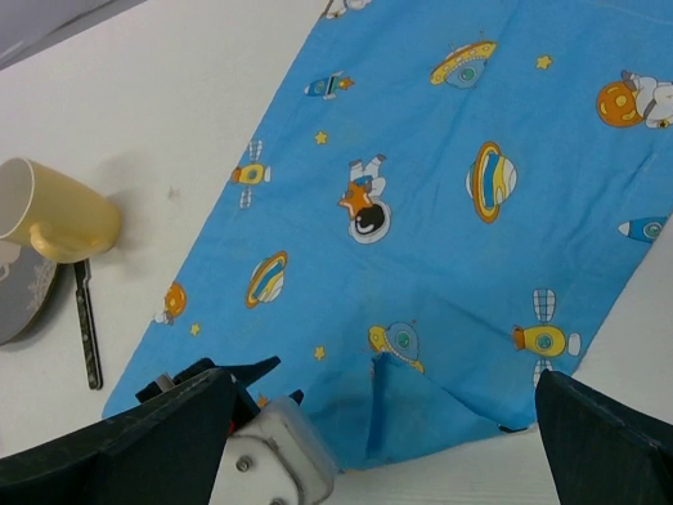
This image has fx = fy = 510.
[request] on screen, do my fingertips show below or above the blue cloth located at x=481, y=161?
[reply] The fingertips appear below the blue cloth located at x=481, y=161 in the picture.
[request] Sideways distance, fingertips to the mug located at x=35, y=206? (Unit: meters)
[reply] For the mug located at x=35, y=206: 0.313 m to the left.
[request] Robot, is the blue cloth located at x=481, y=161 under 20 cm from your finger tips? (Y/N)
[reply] N.
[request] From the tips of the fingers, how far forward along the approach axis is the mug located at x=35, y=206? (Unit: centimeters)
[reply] Approx. 27.9 cm.
